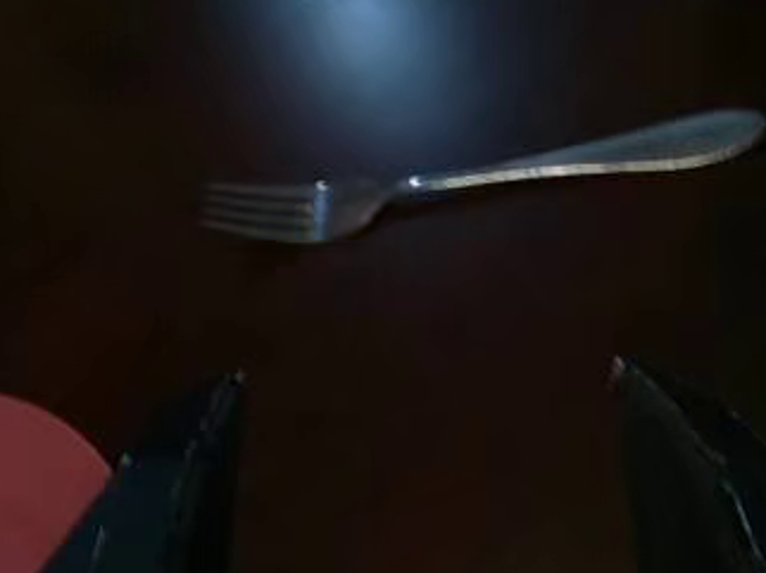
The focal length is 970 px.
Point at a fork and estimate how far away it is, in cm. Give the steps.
Location: (298, 212)
Edges: (203, 222), (758, 141)
Size in pixels = sqrt((758 - 203)^2 + (222 - 141)^2) = 561 px
True size: about 17.3 cm
Depth = focal length * true size / size in pixels = 970 * 17.3 / 561 = 29.9 cm
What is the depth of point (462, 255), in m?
0.277
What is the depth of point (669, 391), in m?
0.095
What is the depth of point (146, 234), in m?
0.332
